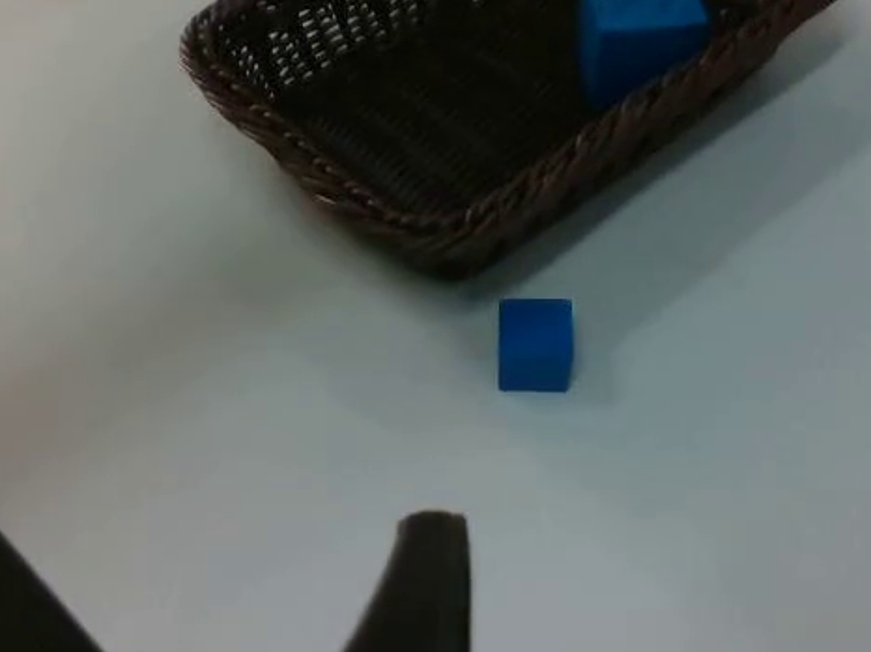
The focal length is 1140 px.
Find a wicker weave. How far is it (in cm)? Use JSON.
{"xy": [399, 62], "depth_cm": 58.8}
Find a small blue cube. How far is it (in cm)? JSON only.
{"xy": [643, 17], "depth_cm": 51.5}
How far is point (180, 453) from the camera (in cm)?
45.1
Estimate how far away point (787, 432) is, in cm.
44.6
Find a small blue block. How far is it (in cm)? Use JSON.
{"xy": [535, 326], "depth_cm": 45.0}
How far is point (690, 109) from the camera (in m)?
0.527
